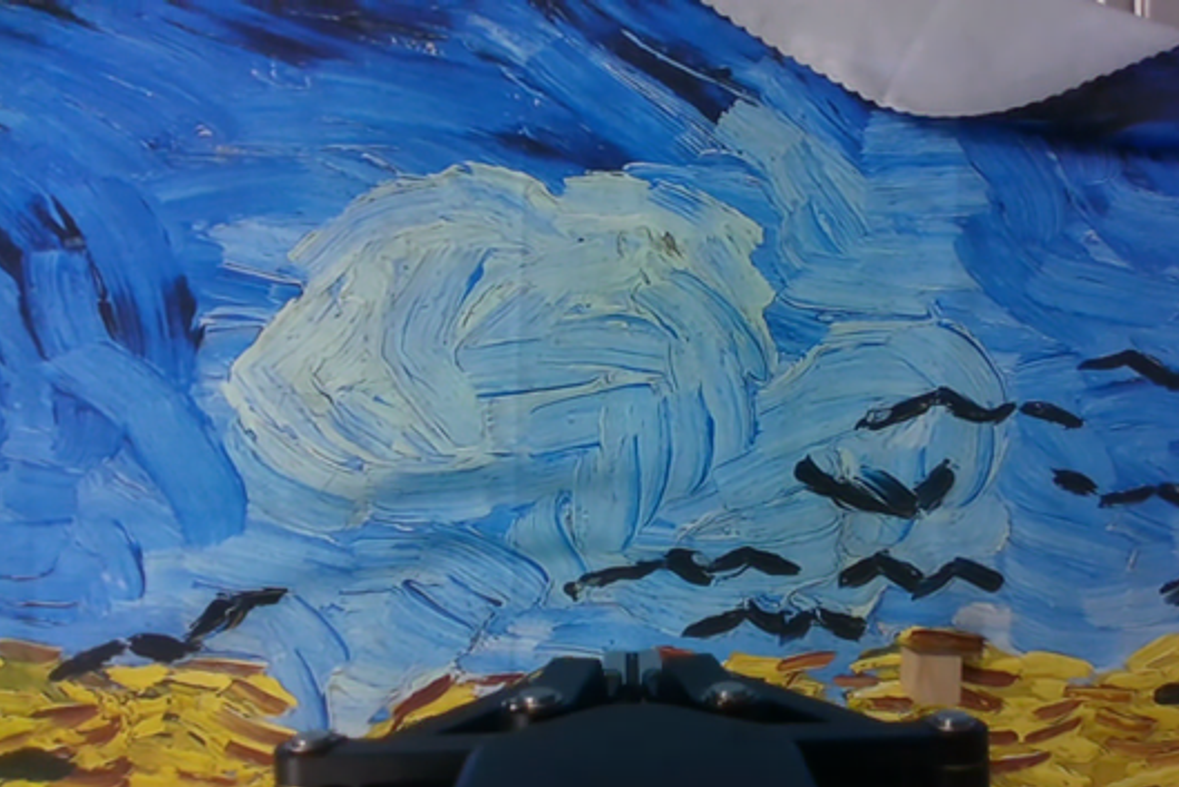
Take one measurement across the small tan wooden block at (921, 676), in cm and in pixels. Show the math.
Actual size ≈ 2.5 cm
Endpoints: (900, 675), (960, 680)
Apparent size = √((960 - 900)² + (680 - 675)²) = 60 px
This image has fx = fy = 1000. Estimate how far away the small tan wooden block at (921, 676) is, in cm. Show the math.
Depth = focal length × actual size / apparent size = 1000 × 2.5 / 60 = 41.7 cm
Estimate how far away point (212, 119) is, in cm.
41.0
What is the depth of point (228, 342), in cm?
40.8
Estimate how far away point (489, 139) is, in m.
0.424
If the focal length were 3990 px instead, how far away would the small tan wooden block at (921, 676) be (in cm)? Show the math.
Depth = focal length × actual size / apparent size = 3990 × 2.5 / 60 = 166.2 cm
